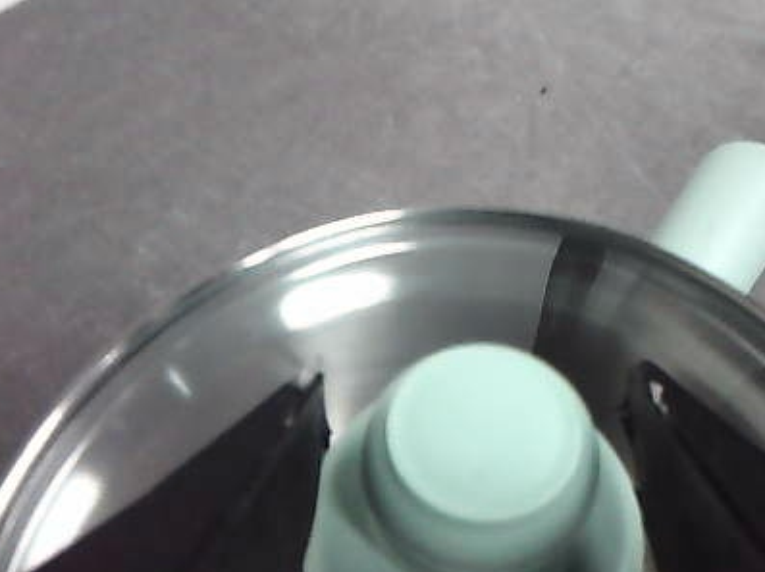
how far is the hand from the lid at the finger tips
Give it in meters.
~0.079 m
